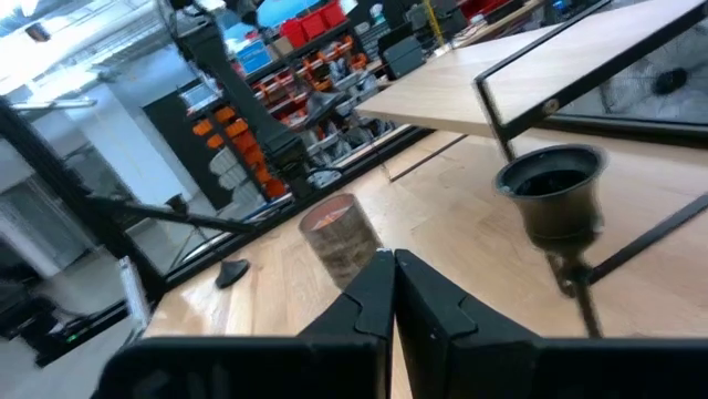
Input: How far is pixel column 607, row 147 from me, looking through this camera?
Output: About 40.9 centimetres.
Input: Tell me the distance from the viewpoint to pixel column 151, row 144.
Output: About 412.5 centimetres.
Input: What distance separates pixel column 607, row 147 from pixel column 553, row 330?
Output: About 26.4 centimetres.
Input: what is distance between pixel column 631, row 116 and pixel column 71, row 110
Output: About 490.2 centimetres.
